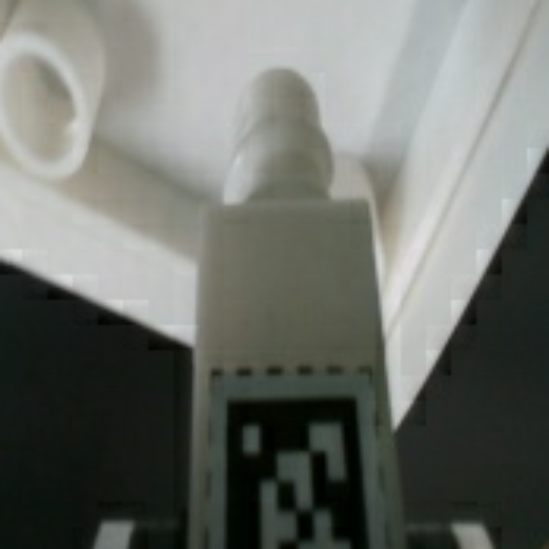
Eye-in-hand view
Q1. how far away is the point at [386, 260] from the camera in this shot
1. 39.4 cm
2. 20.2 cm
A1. 2.

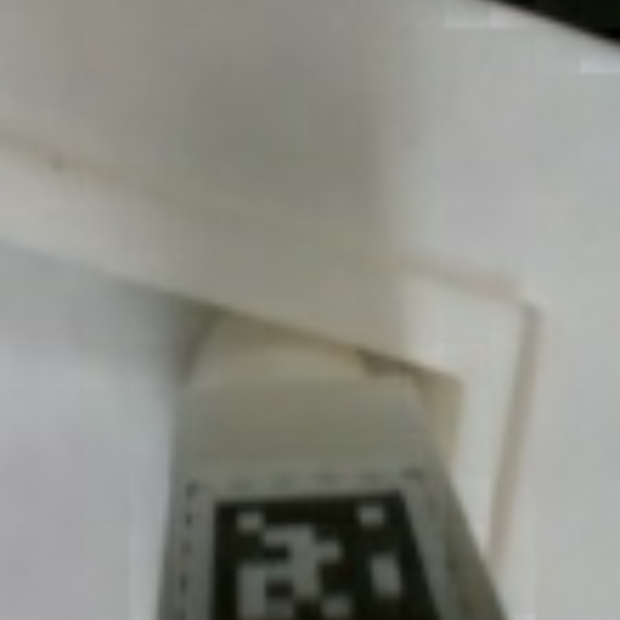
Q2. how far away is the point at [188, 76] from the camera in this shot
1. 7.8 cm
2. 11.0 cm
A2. 2.

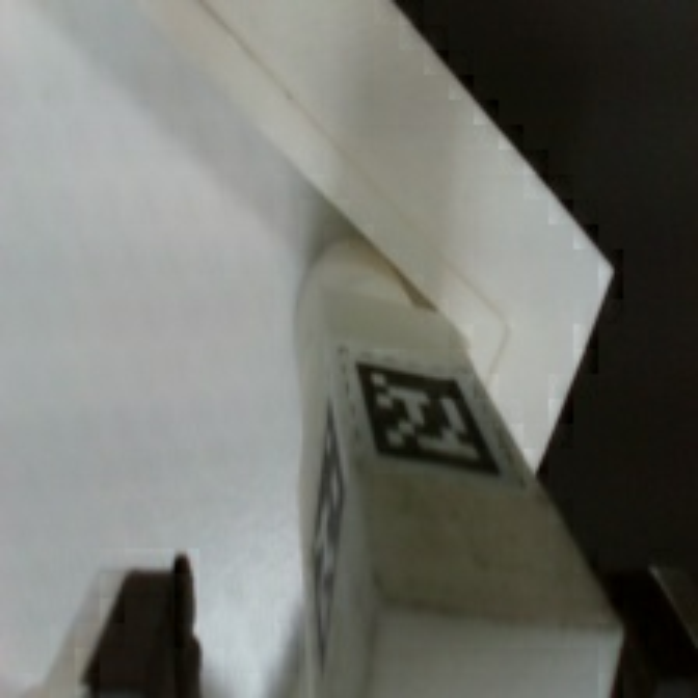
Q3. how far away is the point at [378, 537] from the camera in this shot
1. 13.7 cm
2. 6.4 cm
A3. 2.

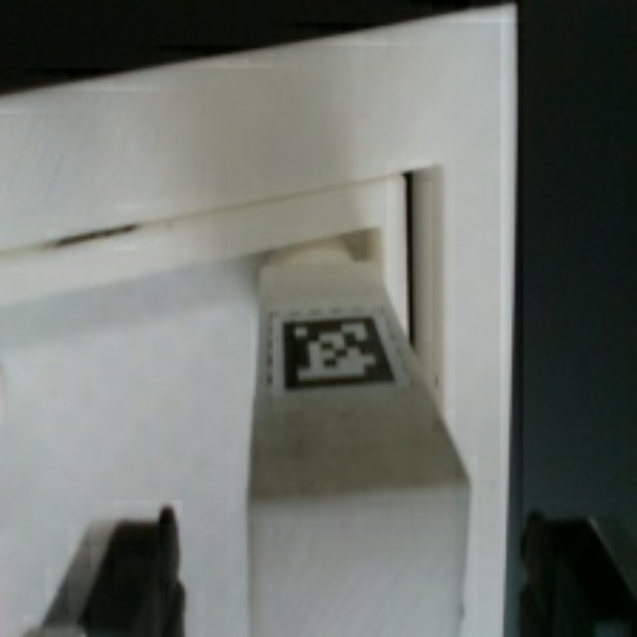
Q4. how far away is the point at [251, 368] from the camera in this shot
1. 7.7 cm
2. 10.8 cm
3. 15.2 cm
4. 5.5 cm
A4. 3.

